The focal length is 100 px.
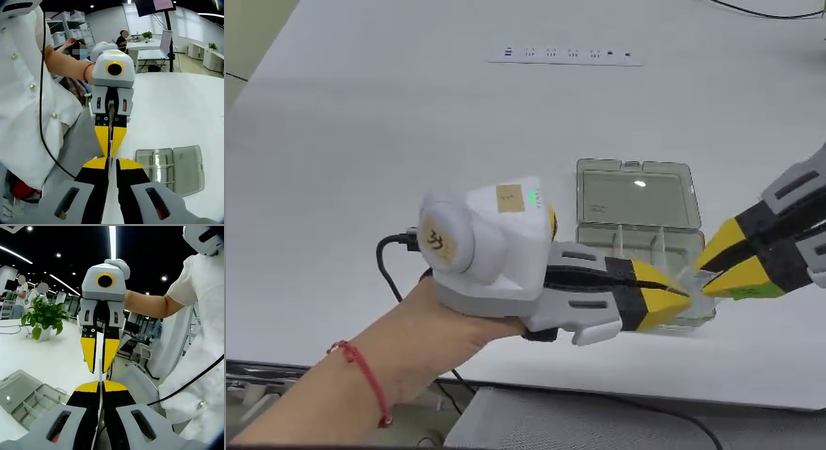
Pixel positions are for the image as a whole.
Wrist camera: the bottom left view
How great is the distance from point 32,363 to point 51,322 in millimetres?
326

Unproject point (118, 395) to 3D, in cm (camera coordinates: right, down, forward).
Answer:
(0.7, 5.1, 7.8)

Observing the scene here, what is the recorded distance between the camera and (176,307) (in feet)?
1.03

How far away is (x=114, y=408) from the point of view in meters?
0.06

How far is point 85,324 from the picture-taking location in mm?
145

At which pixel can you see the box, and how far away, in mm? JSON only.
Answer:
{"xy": [26, 394], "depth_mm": 154}

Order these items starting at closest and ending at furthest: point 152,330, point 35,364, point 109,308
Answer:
point 109,308 < point 35,364 < point 152,330

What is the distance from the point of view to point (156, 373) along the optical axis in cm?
213.9

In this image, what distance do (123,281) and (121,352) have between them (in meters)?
2.94

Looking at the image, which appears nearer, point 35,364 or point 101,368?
point 101,368

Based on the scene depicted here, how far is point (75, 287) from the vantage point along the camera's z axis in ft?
14.67

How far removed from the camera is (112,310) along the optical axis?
0.17m

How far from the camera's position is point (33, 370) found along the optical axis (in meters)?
0.29

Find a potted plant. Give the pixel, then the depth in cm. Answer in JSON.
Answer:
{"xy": [44, 317], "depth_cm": 51.1}

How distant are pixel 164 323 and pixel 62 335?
2.51 m

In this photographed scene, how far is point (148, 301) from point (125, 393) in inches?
11.62

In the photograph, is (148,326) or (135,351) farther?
(148,326)

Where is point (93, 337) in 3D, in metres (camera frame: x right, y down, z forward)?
(-0.026, 0.000, 0.135)

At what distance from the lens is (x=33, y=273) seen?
2937mm
